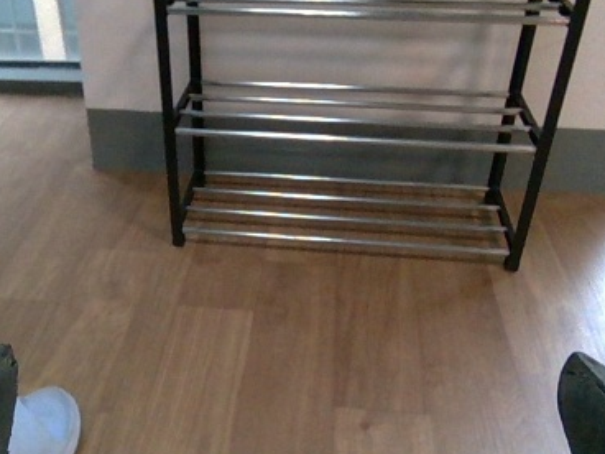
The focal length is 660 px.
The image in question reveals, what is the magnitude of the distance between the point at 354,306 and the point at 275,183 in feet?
1.199

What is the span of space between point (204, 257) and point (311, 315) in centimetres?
20.2

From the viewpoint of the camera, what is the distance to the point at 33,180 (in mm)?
1159

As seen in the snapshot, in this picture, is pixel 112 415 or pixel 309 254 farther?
pixel 309 254

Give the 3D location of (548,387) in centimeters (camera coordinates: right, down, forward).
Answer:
(28.5, 18.7, 79.5)

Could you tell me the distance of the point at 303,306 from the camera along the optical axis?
0.898 meters

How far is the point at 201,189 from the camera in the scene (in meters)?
1.145

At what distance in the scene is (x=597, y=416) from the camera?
93 mm

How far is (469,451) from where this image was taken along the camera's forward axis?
2.346 feet

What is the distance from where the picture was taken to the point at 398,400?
767mm

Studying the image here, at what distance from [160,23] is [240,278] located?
37.2 cm

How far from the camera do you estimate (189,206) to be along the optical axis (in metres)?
1.099

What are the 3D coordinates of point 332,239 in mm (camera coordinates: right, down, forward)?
(44, 19, 1018)

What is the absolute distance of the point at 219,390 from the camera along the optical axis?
2.499 feet

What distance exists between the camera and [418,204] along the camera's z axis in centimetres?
110.9

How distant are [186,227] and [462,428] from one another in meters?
0.509

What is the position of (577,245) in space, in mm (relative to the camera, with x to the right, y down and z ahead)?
(422, 29, 1055)

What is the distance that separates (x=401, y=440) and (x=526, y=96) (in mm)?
665

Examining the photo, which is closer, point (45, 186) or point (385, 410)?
point (385, 410)

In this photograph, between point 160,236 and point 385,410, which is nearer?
point 385,410

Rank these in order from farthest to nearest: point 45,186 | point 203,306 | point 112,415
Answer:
point 45,186 → point 203,306 → point 112,415

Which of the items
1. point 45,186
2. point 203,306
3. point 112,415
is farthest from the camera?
point 45,186

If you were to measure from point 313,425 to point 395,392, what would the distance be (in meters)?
0.109
